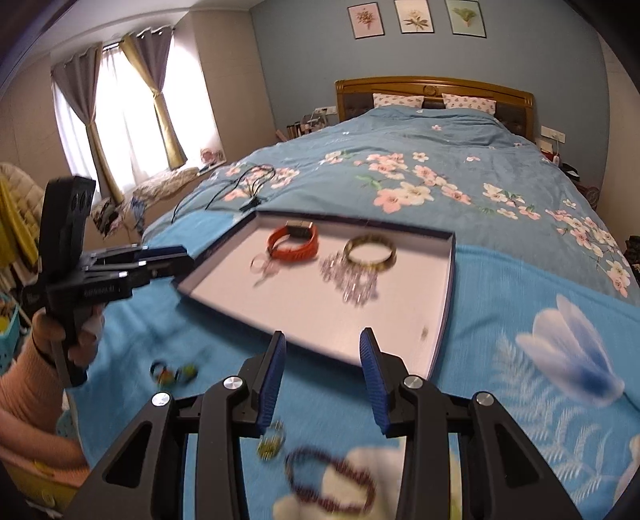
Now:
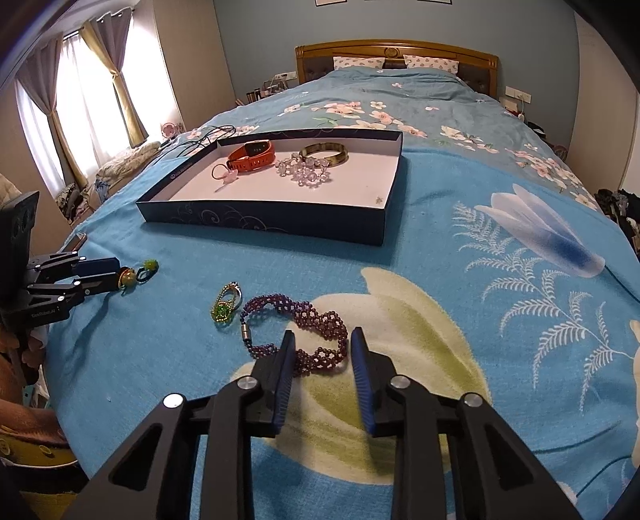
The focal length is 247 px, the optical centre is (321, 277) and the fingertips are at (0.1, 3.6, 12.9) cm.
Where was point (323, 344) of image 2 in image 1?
[353, 492]
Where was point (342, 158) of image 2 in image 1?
[390, 262]
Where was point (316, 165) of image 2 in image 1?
[362, 271]
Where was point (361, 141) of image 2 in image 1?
[411, 237]
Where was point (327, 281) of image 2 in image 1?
[365, 432]
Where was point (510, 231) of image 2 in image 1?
[543, 370]
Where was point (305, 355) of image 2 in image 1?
[338, 500]
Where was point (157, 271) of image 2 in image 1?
[195, 377]
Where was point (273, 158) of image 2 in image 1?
[316, 249]
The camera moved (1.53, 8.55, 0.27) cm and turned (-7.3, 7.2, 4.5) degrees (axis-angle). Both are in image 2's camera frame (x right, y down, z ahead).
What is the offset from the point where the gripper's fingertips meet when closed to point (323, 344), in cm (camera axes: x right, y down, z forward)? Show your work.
Same point in image 1: (353, 492)
Lens distortion: too large to triangulate
Estimated depth ≈ 13.1 cm
Right of the camera = (x - centre x) × depth / focal length = (323 - 321) × 13.1 / 247 = 0.1 cm
Down from the camera = (y - centre y) × depth / focal length = (344 - 277) × 13.1 / 247 = 3.6 cm
From the fingertips = (right, down, depth) - fingertips = (0.1, 3.6, 13.1) - (0.1, 3.6, 12.9) = (0.0, 0.0, 0.2) cm
If I closed now, would that point be between the fingertips? yes
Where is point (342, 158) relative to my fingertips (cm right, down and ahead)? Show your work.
Same point in image 1: (390, 262)
Lens distortion: too large to triangulate
Estimated depth ≈ 26.8 cm
Right of the camera ≈ 2.5 cm
Down from the camera ≈ -14.1 cm
From the fingertips = (right, down, depth) - fingertips = (2.5, -14.1, 26.8) - (0.1, 3.6, 12.9) = (2.4, -17.7, 13.9) cm
If I closed now, would that point be between the fingertips? no
